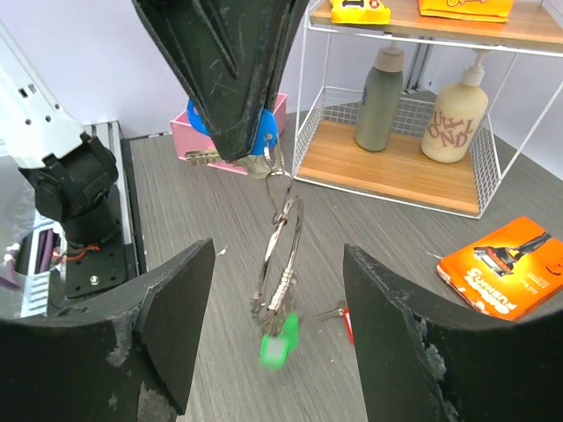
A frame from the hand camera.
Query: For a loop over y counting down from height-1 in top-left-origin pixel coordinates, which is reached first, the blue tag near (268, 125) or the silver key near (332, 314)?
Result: the silver key
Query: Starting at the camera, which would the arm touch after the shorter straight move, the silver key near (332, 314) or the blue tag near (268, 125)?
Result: the blue tag
